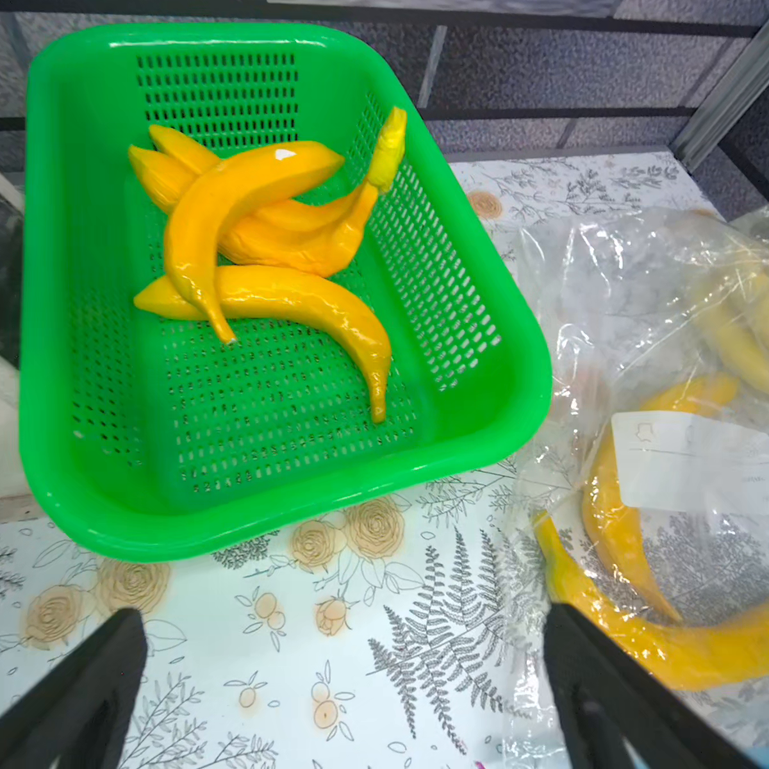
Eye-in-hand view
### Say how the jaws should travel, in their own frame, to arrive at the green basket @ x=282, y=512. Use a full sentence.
Shift 2.5 centimetres to the left, 4.9 centimetres down and 8.6 centimetres forward.

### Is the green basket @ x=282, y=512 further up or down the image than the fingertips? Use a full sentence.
The green basket @ x=282, y=512 is further up in the image.

